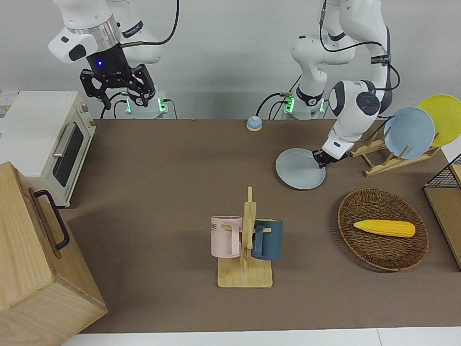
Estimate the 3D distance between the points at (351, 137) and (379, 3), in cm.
37.1
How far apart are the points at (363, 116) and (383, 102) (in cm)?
13.3
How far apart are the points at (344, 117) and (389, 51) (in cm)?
23.9
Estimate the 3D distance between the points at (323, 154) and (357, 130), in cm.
17.8
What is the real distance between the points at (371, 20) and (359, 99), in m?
0.227
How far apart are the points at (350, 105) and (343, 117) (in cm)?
4.4
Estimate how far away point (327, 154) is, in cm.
101.7
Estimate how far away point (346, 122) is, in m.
0.848
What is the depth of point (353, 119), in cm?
82.4
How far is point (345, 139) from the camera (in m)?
0.891
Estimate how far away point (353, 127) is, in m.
0.840
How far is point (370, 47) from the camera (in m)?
0.884
